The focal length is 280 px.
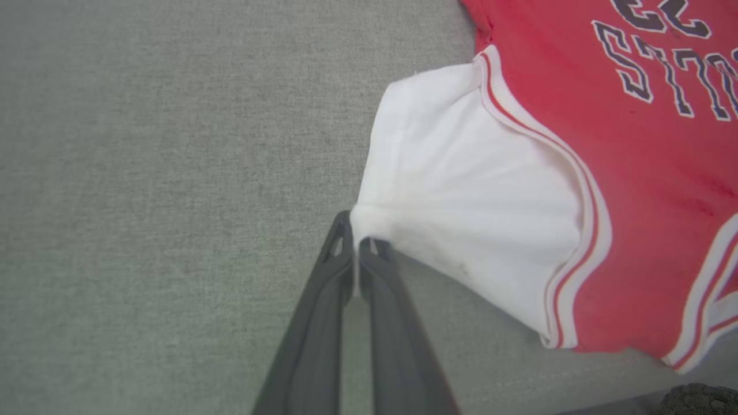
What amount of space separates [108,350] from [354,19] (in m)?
0.212

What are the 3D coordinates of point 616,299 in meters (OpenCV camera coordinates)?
(0.115, 0.047, 0.126)

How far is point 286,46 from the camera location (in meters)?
0.164

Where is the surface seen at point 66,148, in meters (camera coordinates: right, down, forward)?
(-0.150, -0.025, 0.132)

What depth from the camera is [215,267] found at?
0.120 metres

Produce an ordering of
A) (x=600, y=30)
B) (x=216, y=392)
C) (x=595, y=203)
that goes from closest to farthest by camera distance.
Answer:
(x=216, y=392) < (x=595, y=203) < (x=600, y=30)

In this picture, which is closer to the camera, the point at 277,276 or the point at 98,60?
the point at 277,276

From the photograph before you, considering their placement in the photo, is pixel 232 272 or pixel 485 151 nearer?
pixel 232 272

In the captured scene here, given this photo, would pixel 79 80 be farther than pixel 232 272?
Yes

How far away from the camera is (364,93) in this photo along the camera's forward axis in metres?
0.154

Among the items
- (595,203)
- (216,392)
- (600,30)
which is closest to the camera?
(216,392)

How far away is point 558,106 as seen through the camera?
15.8 centimetres

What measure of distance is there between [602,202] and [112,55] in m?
0.278

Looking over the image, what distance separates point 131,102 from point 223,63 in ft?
0.170

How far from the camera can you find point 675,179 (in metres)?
0.146

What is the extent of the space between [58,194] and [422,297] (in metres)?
0.175

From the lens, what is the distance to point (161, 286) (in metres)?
0.116

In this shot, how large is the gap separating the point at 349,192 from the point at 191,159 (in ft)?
0.254

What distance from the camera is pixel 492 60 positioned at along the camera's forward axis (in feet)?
0.540

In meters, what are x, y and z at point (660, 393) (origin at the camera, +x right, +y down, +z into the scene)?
(0.142, 0.095, 0.126)

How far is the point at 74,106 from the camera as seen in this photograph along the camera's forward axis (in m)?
0.141

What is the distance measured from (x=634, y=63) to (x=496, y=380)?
222 millimetres

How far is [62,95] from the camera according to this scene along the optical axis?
14.4 cm
